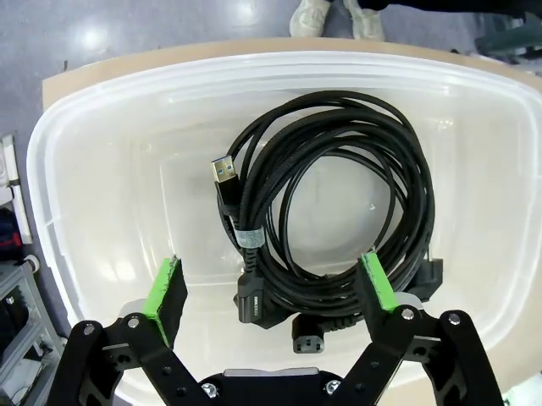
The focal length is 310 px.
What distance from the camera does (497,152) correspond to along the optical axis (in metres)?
0.197

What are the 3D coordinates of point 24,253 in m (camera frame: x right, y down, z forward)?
(-1.195, 0.222, 1.140)

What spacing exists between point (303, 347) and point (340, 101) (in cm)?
17.4

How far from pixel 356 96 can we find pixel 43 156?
0.635 ft

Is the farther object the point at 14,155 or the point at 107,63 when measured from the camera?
the point at 14,155

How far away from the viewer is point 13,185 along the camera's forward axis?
1.040m

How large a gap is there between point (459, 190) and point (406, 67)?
0.170m

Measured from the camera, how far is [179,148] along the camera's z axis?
22.8cm

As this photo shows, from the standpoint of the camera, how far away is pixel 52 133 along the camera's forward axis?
0.124 meters

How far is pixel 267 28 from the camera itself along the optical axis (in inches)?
38.76

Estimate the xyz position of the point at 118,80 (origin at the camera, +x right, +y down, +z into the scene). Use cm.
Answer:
(-6.8, -5.7, 11.8)

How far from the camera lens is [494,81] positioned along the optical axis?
135mm

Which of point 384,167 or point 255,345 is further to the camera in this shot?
point 255,345

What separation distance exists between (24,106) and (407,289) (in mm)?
1508

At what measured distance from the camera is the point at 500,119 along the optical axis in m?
0.180

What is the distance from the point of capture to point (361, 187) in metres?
0.255

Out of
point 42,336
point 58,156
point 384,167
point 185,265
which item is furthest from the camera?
point 42,336

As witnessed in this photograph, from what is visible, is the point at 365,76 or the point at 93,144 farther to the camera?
the point at 93,144

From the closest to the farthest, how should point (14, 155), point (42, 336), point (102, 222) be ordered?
point (102, 222) → point (14, 155) → point (42, 336)

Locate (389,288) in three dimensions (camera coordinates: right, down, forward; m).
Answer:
(0.048, 0.032, 0.115)

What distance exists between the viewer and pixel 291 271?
23.4 cm

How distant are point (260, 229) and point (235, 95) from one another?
3.74 inches

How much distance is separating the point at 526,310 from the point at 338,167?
1.387 ft
